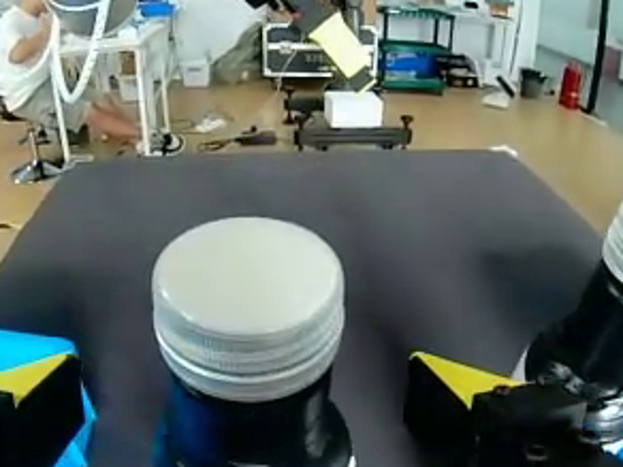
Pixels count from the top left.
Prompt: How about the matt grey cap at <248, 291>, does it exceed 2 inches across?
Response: no

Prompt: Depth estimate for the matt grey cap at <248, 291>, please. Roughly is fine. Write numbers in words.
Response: three inches

